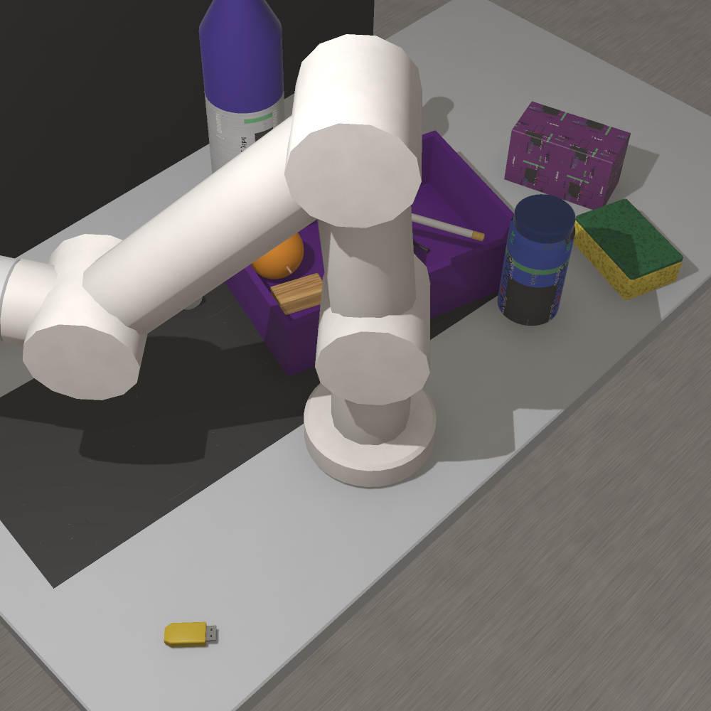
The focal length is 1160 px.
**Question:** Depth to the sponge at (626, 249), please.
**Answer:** About 1.31 m

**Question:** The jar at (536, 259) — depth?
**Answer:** About 1.20 m

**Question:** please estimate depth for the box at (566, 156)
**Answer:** About 1.37 m

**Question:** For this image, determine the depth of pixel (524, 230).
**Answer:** About 1.18 m

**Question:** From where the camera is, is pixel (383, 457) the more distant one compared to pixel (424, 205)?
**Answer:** No

